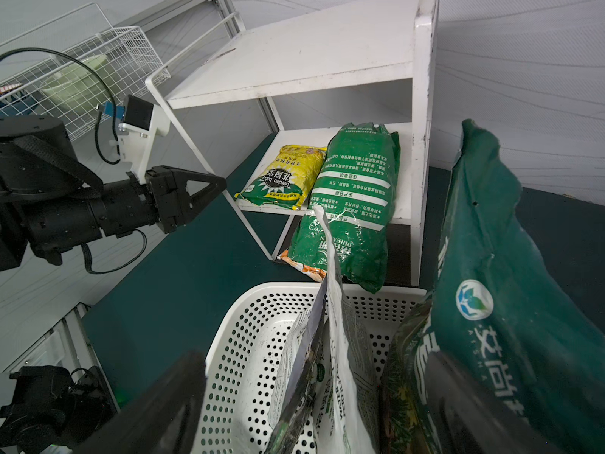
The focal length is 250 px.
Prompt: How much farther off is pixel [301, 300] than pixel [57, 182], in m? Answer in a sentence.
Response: The distance from the camera to pixel [301, 300] minus the distance to pixel [57, 182] comes out to 0.192 m.

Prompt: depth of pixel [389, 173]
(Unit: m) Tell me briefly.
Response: Looking through the camera, pixel [389, 173] is about 0.327 m away.

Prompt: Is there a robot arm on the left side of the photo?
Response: Yes, a black robot arm reaches in from the left.

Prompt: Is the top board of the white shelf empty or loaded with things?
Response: The part of the top board in view is empty.

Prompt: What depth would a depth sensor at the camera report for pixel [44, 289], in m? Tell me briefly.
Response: In camera coordinates, pixel [44, 289] has a depth of 0.622 m.

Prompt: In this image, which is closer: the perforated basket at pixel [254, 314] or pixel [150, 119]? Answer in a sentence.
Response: Of the perforated basket at pixel [254, 314] and pixel [150, 119], the lower depth value goes to pixel [150, 119].

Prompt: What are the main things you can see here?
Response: Printed bags, white baskets, a white shelf, a black robot arm

